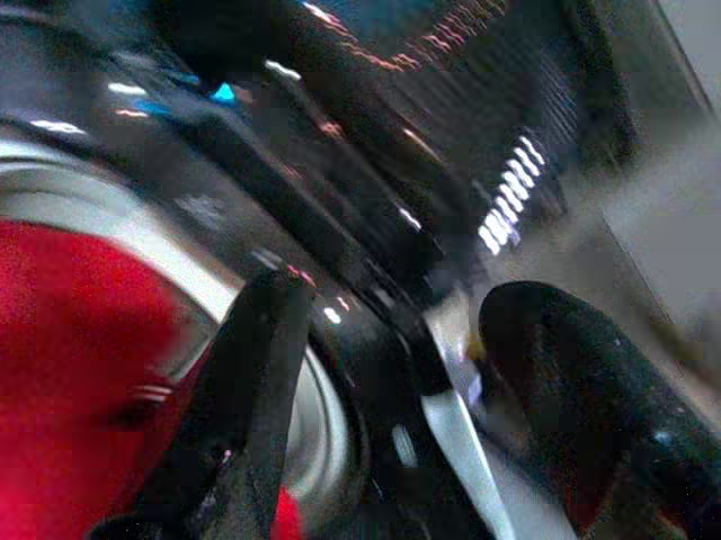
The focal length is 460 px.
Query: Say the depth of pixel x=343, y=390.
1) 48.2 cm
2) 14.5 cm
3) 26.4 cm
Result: 1
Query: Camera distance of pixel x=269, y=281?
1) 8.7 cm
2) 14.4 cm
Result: 1
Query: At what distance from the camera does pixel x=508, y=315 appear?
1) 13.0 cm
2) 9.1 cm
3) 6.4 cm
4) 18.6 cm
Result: 2
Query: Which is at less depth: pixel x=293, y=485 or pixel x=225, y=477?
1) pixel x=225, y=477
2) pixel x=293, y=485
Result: 1
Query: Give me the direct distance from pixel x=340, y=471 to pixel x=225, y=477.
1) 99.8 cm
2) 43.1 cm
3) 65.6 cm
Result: 2
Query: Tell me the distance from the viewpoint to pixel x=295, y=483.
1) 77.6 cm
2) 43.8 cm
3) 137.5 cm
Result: 2
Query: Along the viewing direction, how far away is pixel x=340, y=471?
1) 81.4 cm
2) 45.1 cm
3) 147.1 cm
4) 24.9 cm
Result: 2
